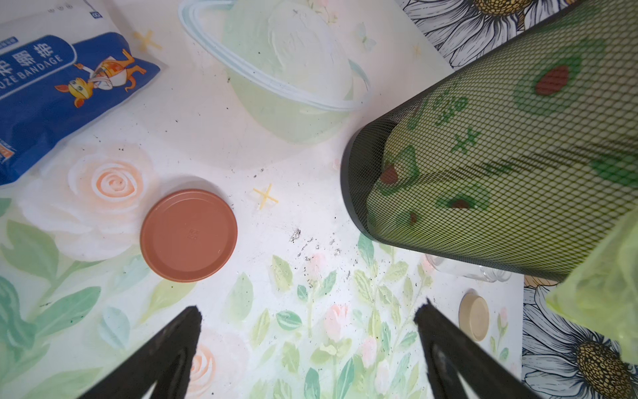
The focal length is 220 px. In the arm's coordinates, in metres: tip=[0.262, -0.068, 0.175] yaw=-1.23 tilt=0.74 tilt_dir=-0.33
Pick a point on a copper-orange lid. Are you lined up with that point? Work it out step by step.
Copper-orange lid: pixel (189, 227)
Spot straight below the gripper: (235, 256)
Offset right in the image ≈ -0.044 m
Offset up in the image ≈ 0.031 m
Image right, in the arm's axes = (cos(yaw), sin(yaw)) = (cos(-1.23), sin(-1.23)) = (0.334, -0.942)
Image up, in the arm's axes = (-sin(yaw), cos(yaw)) = (0.942, 0.334)
Move = offset right × image right + offset up × image up = -0.044 × (0.334, -0.942) + 0.031 × (0.942, 0.334) = (0.015, 0.052) m
Goal = tip + move = (0.262, -0.068) + (0.015, 0.052) = (0.277, -0.016) m
Distance to move = √(0.015² + 0.052²) = 0.054 m
Lined up (within 0.02 m)? 0.054 ≥ 0.02, so no
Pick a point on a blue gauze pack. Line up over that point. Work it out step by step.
Blue gauze pack: pixel (71, 71)
Spot straight below the gripper: (235, 256)
Offset right in the image ≈ -0.124 m
Offset up in the image ≈ 0.137 m
Image right, in the arm's axes = (cos(yaw), sin(yaw)) = (cos(-1.23), sin(-1.23)) = (0.334, -0.942)
Image up, in the arm's axes = (-sin(yaw), cos(yaw)) = (0.942, 0.334)
Move = offset right × image right + offset up × image up = -0.124 × (0.334, -0.942) + 0.137 × (0.942, 0.334) = (0.088, 0.163) m
Goal = tip + move = (0.262, -0.068) + (0.088, 0.163) = (0.350, 0.095) m
Distance to move = √(0.088² + 0.163²) = 0.185 m
Lined up before the move (within 0.02 m)? 0.185 ≥ 0.02, so no
